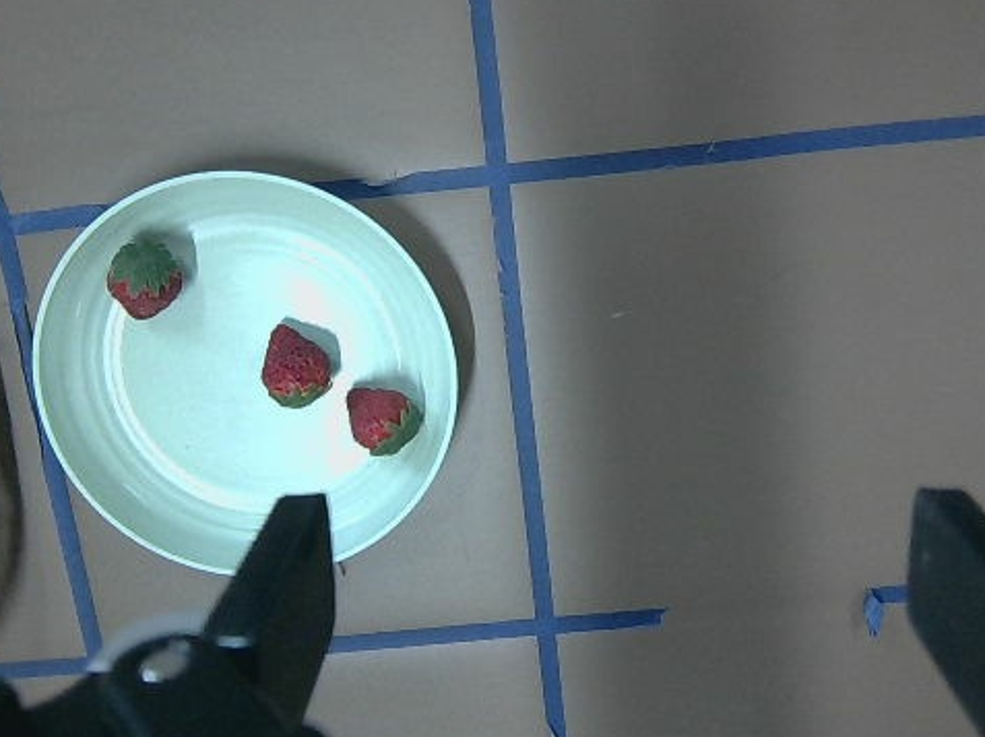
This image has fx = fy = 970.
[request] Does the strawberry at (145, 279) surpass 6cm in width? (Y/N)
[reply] N.
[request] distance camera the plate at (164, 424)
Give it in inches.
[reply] Roughly 18.7in.
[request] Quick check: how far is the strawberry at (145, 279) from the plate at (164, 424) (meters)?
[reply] roughly 0.081m
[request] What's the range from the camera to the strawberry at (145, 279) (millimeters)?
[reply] Somewhere near 436mm.
